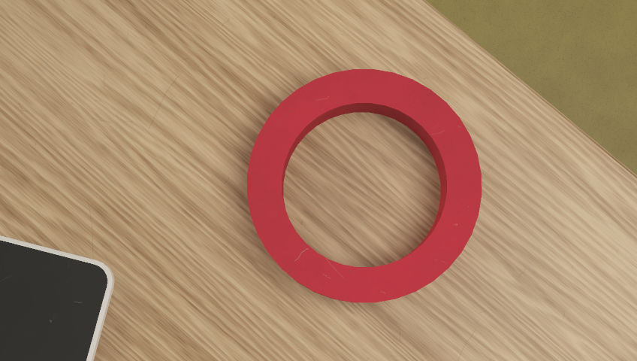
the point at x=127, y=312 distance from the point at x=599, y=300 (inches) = 8.9
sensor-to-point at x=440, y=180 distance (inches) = 19.6
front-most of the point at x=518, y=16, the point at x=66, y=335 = point at x=66, y=335
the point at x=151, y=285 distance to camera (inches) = 19.5
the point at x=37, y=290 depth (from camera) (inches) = 19.1
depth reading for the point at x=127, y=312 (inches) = 19.4
